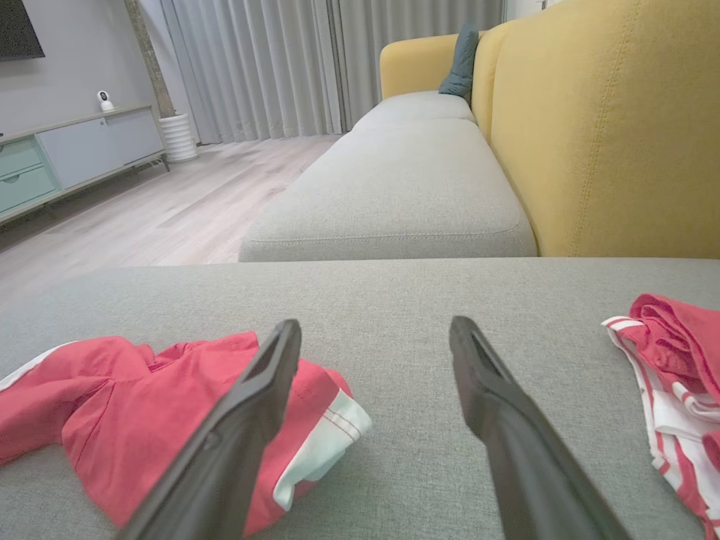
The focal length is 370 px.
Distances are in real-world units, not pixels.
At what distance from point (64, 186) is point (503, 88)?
244.4 cm

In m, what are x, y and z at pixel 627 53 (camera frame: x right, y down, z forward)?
(0.319, -0.259, 0.441)

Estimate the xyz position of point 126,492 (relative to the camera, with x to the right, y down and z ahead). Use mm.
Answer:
(-141, 134, 211)

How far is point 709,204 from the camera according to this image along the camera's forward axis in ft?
1.547

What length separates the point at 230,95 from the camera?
3840mm

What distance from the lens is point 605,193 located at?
0.506 m

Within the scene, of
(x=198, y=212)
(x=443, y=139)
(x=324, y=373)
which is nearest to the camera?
(x=324, y=373)

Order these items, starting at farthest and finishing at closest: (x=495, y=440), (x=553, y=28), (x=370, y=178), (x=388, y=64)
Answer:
(x=388, y=64)
(x=370, y=178)
(x=553, y=28)
(x=495, y=440)

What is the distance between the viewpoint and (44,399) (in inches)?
10.23

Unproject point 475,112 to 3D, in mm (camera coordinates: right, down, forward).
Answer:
(573, -778, 1880)

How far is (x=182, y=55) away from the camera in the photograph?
3731 millimetres

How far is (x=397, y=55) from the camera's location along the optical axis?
262.2 centimetres

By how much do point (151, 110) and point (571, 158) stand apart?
3.222 meters

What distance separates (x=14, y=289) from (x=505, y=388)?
6.595ft

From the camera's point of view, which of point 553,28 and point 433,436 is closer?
point 433,436

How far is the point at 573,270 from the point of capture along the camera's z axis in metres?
0.413

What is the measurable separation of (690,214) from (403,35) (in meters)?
3.464

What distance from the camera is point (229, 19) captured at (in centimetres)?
351.8

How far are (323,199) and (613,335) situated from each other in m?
0.596

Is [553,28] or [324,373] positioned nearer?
[324,373]

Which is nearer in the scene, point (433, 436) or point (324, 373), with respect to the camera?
point (324, 373)

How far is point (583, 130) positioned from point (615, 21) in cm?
12.8

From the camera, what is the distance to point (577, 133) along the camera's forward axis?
1.701 feet
